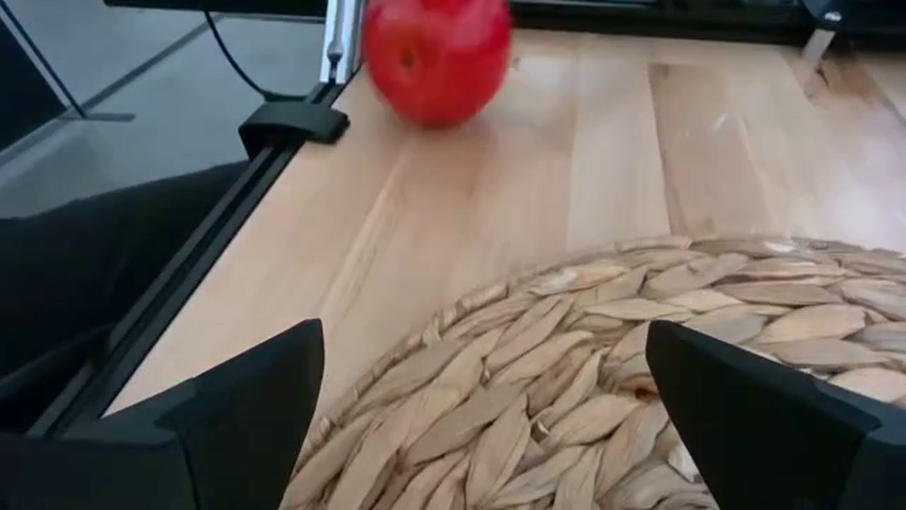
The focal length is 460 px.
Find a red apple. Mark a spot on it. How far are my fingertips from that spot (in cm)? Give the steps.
Where the fingertips would meet: pixel (496, 334), depth: about 10.9 cm
Red apple: pixel (435, 41), depth: about 22.1 cm
Ahead = object depth - fingertip depth = 22.1 - 10.9 = 11.2 cm
Right of the fingertips: about -1.8 cm
Down from the fingertips: about -12.3 cm
Total distance = sqrt(ahead^2 + right^2 + down^2) = sqrt(11.2^2 + (-1.8)^2 + (-12.3)^2) = 16.7 cm
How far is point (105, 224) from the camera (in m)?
0.458
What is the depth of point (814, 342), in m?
0.152
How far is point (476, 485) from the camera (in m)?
0.124
